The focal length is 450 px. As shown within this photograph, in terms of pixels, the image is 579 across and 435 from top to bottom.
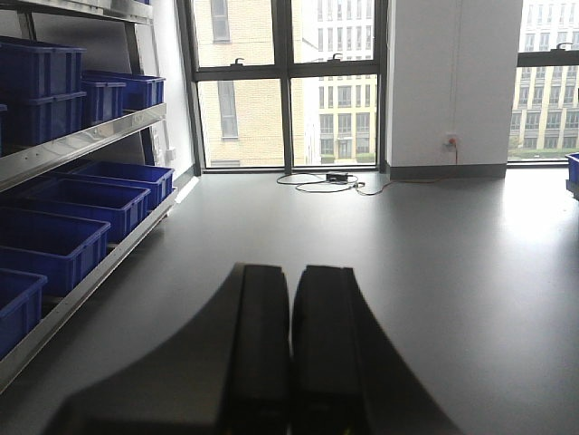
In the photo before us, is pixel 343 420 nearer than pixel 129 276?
Yes

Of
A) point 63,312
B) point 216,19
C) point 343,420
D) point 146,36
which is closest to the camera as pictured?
point 343,420

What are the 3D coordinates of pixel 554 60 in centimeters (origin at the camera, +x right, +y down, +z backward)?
(194.6, -96.9, -320.1)

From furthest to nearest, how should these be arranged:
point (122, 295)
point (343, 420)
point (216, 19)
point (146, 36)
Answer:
point (216, 19) > point (146, 36) > point (122, 295) > point (343, 420)

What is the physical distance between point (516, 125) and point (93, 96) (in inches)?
117.60

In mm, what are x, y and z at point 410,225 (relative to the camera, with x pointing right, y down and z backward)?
(713, 158, -2461)

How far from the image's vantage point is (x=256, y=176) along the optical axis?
142.07 inches

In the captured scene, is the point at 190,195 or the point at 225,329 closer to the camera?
the point at 225,329

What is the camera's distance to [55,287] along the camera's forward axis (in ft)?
4.925

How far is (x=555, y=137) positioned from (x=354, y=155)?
148.1 centimetres

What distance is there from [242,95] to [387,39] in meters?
1.162

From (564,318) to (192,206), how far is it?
2141 millimetres

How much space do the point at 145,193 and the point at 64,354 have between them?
2.685ft

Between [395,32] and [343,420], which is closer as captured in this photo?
[343,420]

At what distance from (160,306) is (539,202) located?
2252 mm

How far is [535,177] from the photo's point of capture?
10.314ft

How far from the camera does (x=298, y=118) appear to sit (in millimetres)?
3548

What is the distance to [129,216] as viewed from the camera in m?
1.985

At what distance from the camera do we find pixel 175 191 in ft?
8.670

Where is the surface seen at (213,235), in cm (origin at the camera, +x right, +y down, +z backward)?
(-37.3, 21.6, -248.4)

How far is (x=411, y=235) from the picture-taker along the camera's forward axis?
2339 mm

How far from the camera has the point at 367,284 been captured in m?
1.892

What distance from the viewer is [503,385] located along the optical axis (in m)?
1.307
